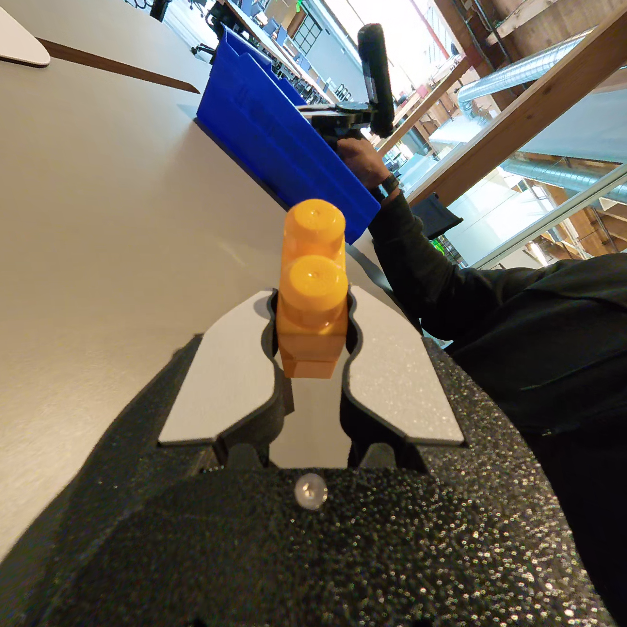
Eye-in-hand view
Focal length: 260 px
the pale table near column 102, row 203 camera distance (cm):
17.5
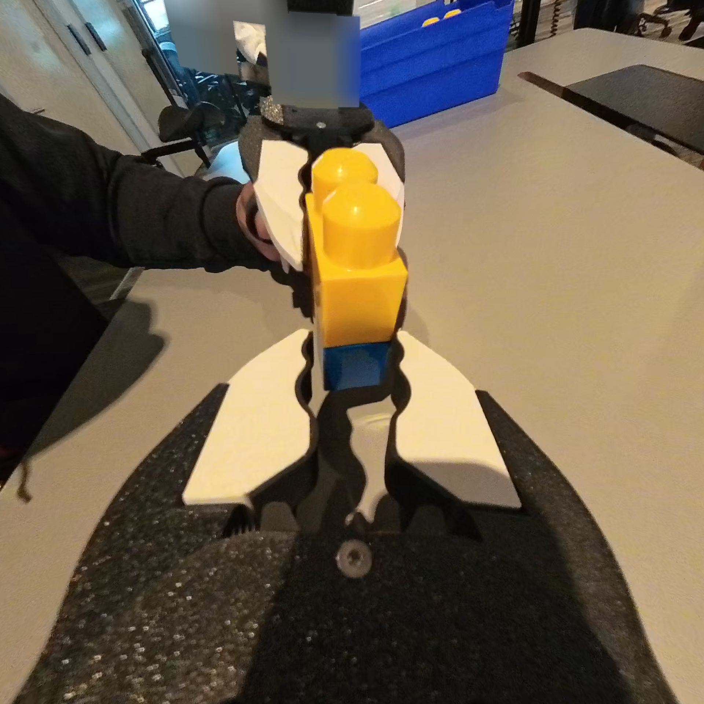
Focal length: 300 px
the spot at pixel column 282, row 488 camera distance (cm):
6.8
